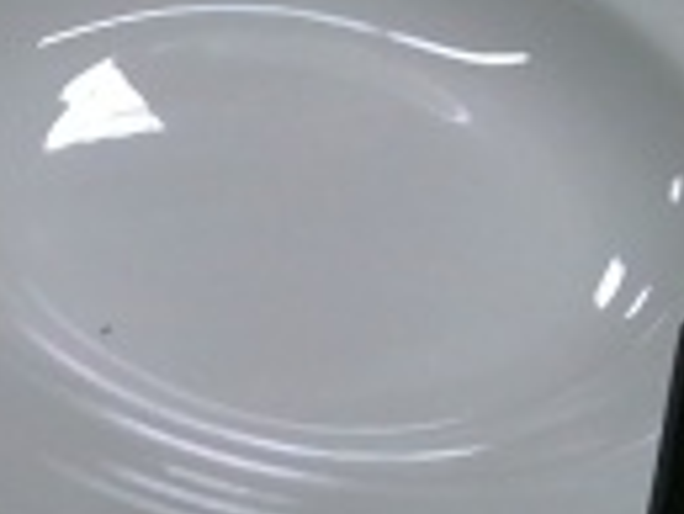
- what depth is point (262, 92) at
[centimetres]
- 24.0 cm.
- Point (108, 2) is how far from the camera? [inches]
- 9.5 in.
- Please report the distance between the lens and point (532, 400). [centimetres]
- 19.7 cm.
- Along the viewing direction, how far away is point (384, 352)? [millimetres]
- 201 mm.
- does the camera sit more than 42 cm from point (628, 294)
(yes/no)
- No.
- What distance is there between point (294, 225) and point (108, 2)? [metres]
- 0.067 m.
